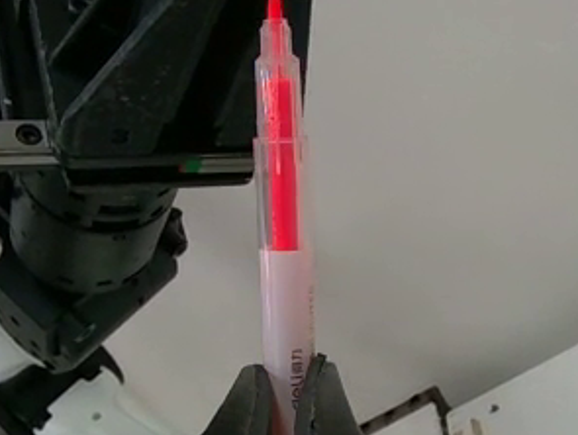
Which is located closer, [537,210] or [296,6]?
[296,6]

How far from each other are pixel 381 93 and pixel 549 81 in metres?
0.141

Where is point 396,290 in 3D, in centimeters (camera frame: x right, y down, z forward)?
(10.1, 6.9, 72.2)

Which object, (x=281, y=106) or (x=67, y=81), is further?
(x=67, y=81)

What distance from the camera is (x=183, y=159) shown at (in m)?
0.198

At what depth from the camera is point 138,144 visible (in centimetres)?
18.6

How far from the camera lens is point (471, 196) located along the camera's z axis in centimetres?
68.8

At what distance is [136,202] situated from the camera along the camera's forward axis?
26.0 cm

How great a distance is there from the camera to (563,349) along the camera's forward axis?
719mm

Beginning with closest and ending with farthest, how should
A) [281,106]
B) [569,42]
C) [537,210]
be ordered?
[281,106] < [569,42] < [537,210]

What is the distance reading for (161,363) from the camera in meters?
0.763

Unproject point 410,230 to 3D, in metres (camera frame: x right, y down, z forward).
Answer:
(0.111, 0.012, 0.704)

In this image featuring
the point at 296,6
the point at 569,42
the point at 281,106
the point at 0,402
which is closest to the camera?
the point at 281,106

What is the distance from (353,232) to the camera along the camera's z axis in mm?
711

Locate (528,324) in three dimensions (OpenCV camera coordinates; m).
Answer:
(0.226, 0.101, 0.716)

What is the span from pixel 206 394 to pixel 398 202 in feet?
0.893

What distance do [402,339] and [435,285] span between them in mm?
65

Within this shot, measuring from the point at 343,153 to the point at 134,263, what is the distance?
414 mm

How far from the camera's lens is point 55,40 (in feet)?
0.631

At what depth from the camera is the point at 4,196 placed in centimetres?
30.9

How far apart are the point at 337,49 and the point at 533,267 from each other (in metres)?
0.263

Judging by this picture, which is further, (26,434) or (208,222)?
(208,222)

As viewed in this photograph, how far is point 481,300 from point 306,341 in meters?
0.609
